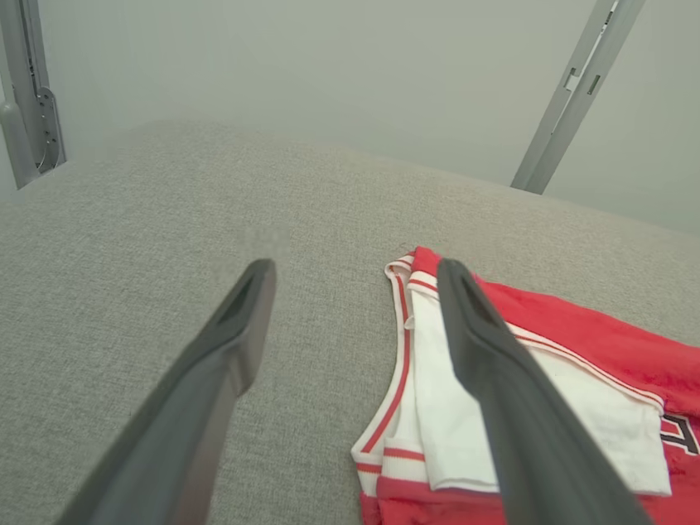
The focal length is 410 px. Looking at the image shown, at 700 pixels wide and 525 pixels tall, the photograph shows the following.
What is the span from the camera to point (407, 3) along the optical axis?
0.667 m

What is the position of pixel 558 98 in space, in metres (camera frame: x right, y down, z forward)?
(0.388, -0.305, 0.740)

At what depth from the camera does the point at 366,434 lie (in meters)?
0.205

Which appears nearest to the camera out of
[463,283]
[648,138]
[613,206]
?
[463,283]

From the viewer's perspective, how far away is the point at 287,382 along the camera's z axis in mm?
220

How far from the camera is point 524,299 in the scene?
295mm

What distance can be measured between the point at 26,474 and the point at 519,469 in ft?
0.674

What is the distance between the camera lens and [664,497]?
21.0 centimetres

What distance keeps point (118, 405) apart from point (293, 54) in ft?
2.288

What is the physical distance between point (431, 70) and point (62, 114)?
763mm

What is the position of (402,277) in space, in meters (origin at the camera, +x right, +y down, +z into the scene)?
(0.038, 0.011, 0.295)

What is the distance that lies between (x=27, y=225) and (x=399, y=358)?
277 millimetres

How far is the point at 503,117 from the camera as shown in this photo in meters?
0.765

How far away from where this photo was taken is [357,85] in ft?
2.454

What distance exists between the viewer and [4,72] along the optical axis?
0.649 meters

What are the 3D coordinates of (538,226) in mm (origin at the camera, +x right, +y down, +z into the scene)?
(198, -38, 426)

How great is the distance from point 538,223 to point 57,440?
0.435 meters

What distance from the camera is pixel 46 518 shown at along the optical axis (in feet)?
0.527

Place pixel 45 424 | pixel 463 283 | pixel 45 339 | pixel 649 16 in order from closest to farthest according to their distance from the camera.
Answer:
pixel 463 283, pixel 45 424, pixel 45 339, pixel 649 16

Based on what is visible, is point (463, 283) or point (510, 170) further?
point (510, 170)

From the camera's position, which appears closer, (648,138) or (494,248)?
(494,248)

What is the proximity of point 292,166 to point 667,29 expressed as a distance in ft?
2.331

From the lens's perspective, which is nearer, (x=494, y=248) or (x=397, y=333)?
(x=397, y=333)
